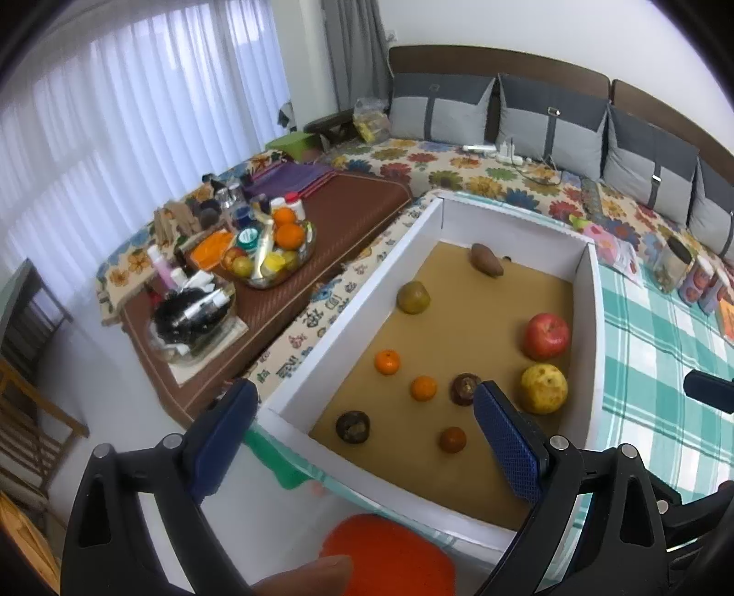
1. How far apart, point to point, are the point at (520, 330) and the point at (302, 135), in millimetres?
My estimate is 1471 mm.
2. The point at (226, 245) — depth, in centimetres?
It's 70.9 cm away.
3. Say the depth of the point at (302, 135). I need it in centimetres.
I'd say 133.9 cm.
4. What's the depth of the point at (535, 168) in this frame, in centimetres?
Approximately 98.4 cm.
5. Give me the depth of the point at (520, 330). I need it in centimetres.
I'd say 38.7 cm.
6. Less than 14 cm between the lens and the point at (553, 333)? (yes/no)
no
